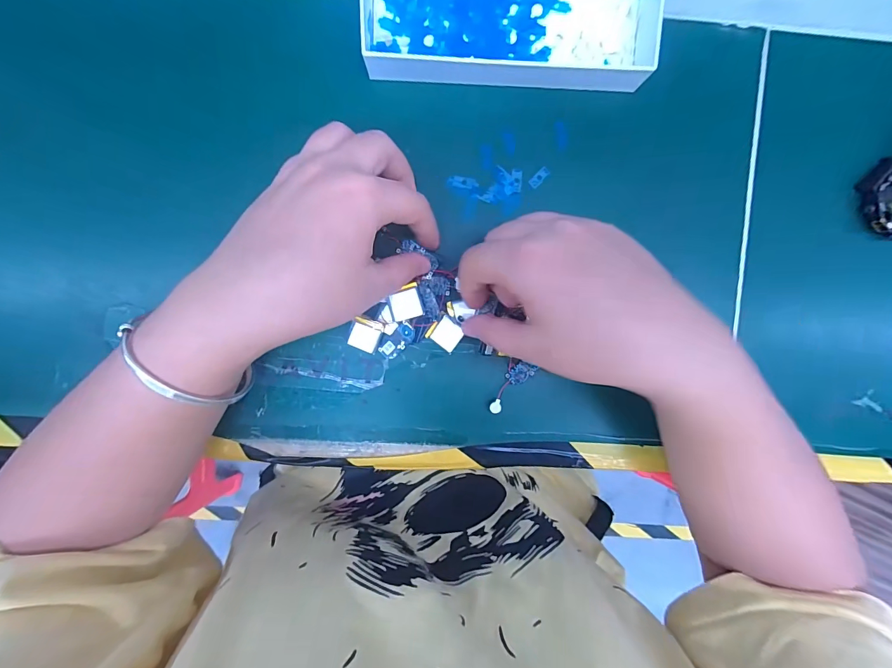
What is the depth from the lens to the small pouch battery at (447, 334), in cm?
25.3
